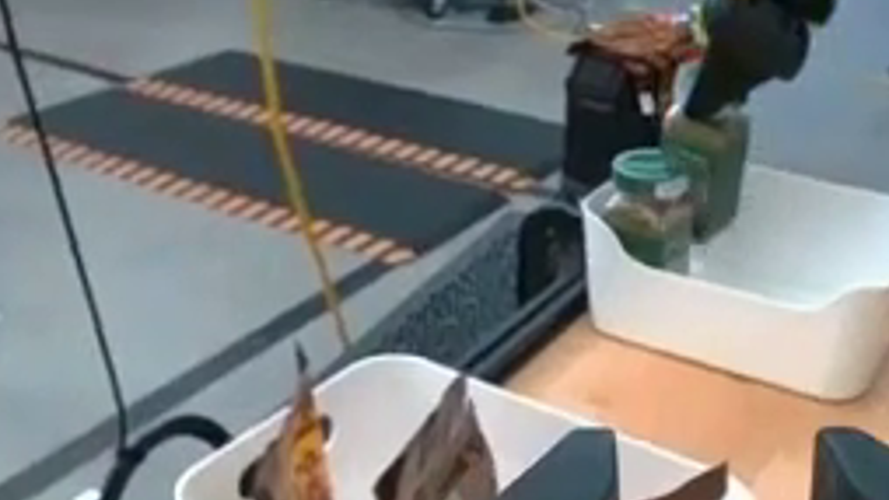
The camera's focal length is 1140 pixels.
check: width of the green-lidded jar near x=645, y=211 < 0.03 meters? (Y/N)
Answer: N
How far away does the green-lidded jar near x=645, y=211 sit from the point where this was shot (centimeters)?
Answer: 66.7 centimeters
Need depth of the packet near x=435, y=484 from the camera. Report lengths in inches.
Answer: 15.1 inches
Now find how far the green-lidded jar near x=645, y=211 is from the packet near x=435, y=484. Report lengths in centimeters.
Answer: 31.5 centimeters
